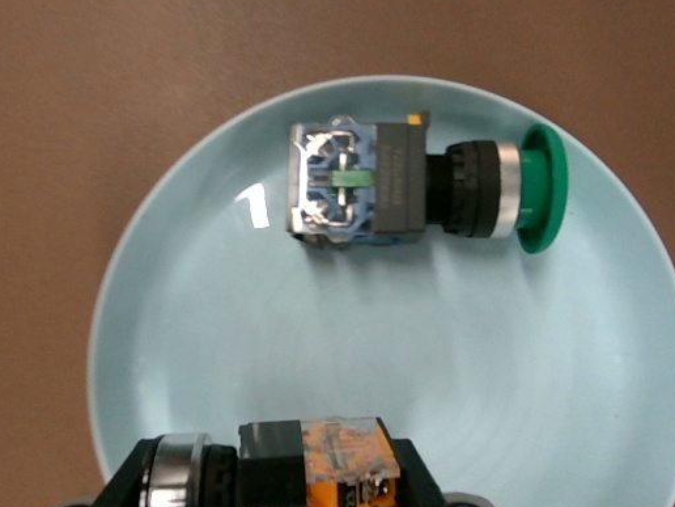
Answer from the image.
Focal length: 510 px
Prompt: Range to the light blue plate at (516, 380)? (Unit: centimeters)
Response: 17.1 cm.

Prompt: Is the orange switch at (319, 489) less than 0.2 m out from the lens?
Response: Yes.

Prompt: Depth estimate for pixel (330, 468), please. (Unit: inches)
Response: 4.7 in.

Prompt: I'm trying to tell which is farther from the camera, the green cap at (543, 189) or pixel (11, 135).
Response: Pixel (11, 135).

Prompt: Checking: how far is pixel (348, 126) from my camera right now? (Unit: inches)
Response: 5.9 in.

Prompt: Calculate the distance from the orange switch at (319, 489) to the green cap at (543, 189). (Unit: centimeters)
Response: 10.1 cm.

